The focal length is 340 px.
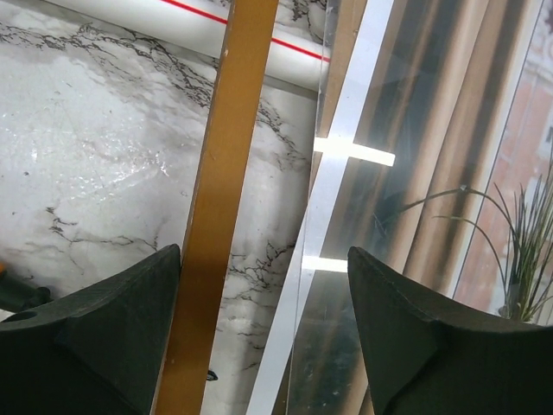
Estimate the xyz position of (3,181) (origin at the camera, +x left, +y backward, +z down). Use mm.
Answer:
(134, -162, -15)

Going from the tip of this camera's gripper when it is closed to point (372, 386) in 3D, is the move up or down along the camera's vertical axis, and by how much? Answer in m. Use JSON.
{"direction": "down", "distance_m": 0.038}

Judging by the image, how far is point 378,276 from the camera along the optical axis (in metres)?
0.106

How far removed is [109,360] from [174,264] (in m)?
0.056

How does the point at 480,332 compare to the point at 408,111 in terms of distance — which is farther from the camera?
the point at 408,111

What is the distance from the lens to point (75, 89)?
17.1cm

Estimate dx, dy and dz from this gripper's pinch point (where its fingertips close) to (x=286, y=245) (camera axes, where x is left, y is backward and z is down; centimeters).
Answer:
(-1.1, -6.5, 0.2)

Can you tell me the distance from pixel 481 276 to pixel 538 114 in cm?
12.6

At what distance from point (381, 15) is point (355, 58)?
0.097ft

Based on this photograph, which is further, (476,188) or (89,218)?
(476,188)

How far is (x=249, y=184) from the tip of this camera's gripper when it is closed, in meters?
0.067

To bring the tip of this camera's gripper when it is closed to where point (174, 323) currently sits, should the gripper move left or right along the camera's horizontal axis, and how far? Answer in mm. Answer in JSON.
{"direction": "left", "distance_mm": 36}

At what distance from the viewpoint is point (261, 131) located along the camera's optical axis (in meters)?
0.206

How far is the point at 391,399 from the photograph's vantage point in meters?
0.092

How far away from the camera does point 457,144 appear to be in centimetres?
22.3

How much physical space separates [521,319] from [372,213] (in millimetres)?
172

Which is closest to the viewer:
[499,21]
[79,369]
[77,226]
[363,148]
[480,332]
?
[480,332]

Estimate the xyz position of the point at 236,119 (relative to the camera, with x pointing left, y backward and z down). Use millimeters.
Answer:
(18, -143, -39)

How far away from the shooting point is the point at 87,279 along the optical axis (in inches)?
6.93

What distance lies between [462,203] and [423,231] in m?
0.037

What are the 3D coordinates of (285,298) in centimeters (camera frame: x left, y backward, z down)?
(-0.3, -19.5, 5.0)

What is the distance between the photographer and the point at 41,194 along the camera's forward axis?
6.60 inches

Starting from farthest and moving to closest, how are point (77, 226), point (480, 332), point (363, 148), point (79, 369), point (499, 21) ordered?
point (499, 21) → point (363, 148) → point (77, 226) → point (79, 369) → point (480, 332)

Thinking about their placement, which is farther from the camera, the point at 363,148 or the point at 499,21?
the point at 499,21

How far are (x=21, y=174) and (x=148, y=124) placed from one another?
65mm

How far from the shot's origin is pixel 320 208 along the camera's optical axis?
0.638 feet

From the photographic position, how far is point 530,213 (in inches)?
10.09
